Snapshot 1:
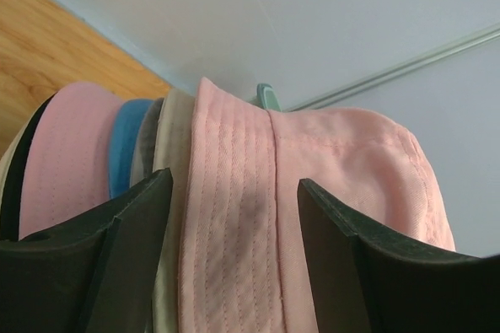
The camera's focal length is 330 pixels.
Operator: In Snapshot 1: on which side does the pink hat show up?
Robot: Left.
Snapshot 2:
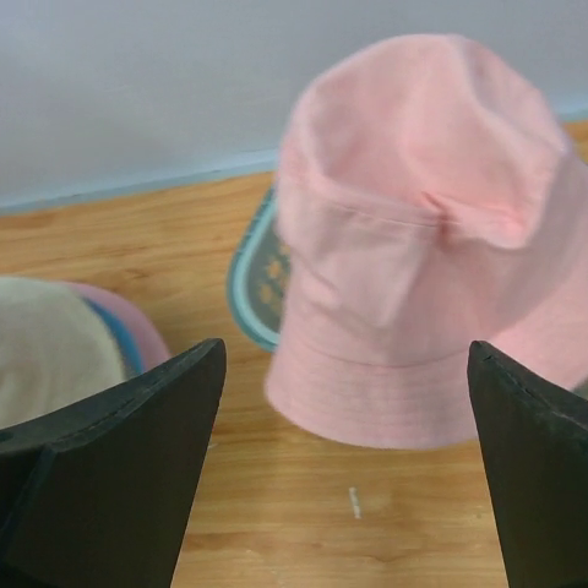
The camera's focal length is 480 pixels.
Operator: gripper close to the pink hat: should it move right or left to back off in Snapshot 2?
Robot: Left.
